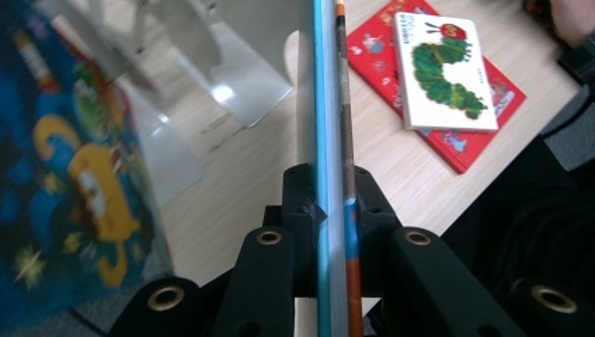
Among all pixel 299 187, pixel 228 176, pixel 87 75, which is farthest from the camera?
pixel 228 176

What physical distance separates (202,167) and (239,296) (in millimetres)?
323

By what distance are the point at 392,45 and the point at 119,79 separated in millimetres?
363

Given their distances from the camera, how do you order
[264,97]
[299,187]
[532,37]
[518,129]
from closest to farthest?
[299,187], [264,97], [518,129], [532,37]

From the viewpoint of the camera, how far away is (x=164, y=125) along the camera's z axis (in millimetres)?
364

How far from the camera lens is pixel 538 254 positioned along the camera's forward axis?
16.96 inches

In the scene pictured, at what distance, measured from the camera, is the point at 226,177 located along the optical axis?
362 mm

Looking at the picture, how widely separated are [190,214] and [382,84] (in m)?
0.299

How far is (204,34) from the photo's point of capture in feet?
0.926

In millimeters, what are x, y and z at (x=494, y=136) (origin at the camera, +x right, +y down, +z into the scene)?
(277, -45, 425)

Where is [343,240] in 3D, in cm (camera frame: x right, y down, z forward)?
(1.2, 1.8, 7.8)

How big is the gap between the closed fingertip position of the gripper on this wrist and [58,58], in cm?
25.0

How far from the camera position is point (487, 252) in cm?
46.2

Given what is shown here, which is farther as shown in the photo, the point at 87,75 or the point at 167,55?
the point at 167,55

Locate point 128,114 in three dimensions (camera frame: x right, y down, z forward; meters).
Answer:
(-0.193, -0.062, 0.346)

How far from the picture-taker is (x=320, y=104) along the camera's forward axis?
9.0 centimetres

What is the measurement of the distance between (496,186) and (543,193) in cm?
7.6

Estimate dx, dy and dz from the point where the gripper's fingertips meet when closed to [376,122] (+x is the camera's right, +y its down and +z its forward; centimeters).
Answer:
(9.8, -7.0, 30.0)

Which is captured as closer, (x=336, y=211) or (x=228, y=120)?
(x=336, y=211)

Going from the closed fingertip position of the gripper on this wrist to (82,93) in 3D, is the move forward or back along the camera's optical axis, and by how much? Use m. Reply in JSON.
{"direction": "forward", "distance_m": 0.141}

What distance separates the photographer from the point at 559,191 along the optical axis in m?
0.513

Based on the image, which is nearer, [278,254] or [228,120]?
[278,254]

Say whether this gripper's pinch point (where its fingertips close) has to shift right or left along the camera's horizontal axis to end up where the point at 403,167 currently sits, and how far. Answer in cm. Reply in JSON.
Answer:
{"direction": "right", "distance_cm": 13.1}

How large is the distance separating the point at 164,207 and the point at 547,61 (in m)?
0.614

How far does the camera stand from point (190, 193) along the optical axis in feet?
1.153

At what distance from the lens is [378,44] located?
0.433 m

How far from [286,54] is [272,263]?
39.4 centimetres
